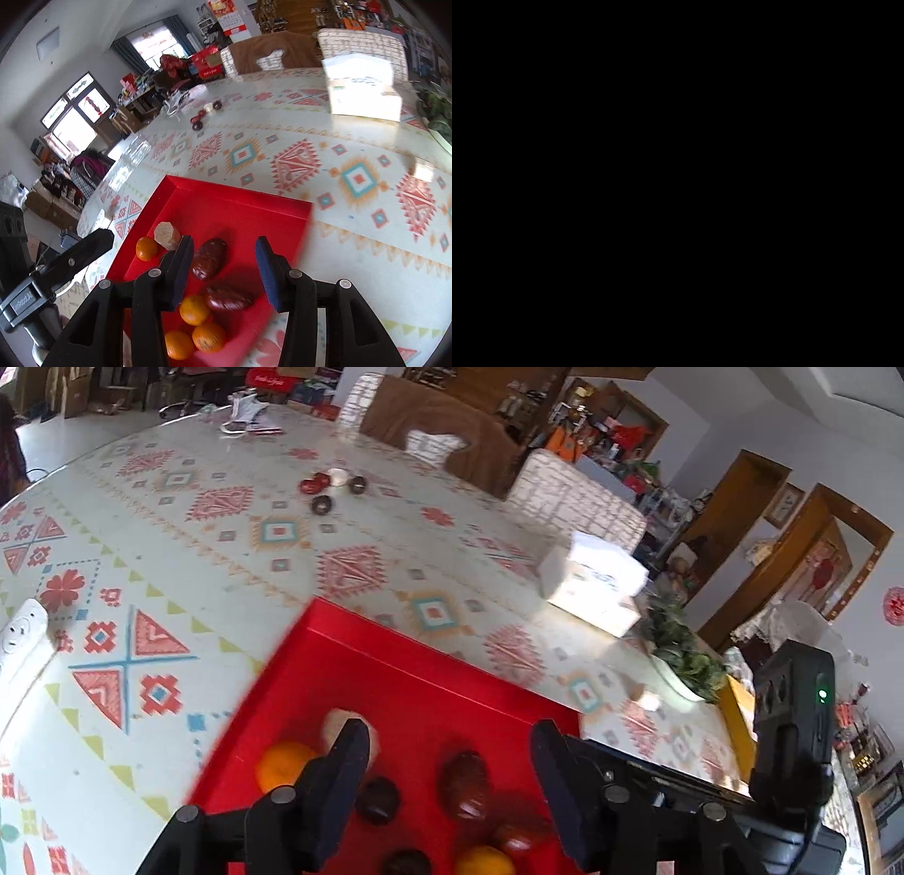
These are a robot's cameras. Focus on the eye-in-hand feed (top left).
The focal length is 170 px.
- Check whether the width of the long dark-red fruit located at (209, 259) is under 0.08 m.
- Yes
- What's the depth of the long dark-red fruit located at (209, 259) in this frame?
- About 0.172 m
